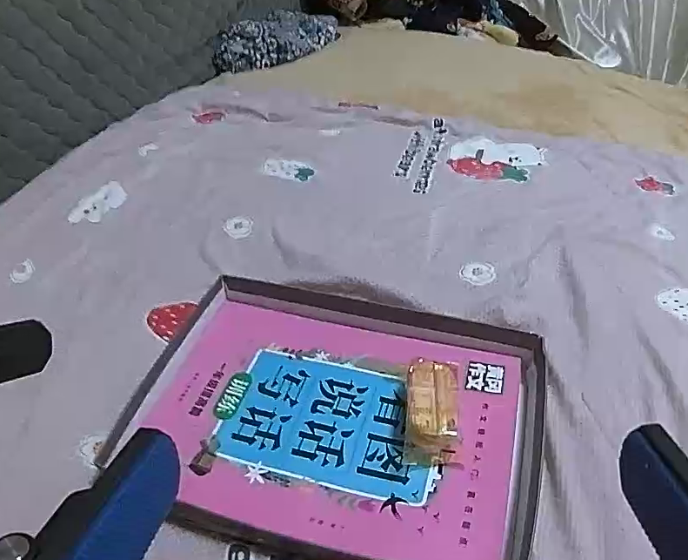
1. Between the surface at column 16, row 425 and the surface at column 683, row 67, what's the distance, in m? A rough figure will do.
~2.75 m
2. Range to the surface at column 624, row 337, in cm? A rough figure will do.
~46 cm
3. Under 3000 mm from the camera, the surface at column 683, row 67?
yes
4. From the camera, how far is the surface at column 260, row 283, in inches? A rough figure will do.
~20 in
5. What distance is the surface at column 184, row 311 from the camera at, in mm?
~513 mm
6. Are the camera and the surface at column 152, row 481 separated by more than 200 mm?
no
